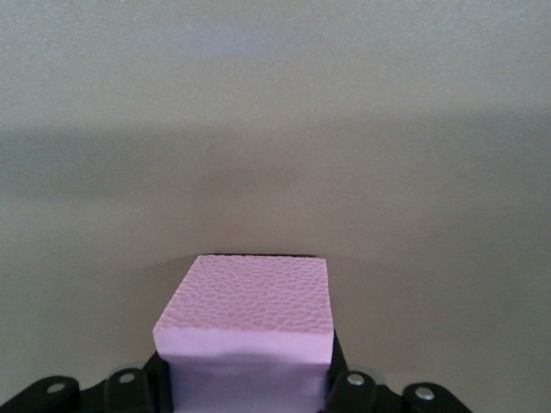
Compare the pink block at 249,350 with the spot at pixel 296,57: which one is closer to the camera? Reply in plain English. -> That would be the pink block at 249,350.
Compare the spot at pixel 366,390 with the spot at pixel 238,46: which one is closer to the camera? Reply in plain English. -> That would be the spot at pixel 366,390.
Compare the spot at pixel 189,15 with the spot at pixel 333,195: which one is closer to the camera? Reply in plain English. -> That would be the spot at pixel 189,15.
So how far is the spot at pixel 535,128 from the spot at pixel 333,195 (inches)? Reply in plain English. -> Estimated: 3.5in.
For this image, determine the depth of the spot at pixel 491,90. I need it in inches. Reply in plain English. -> It's about 5.9in away.
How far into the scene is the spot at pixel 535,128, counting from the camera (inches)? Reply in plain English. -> I'd say 6.1in.
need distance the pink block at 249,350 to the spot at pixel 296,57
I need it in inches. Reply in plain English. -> It's about 4.3in.
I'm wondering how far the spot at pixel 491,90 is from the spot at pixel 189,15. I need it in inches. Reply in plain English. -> roughly 4.8in
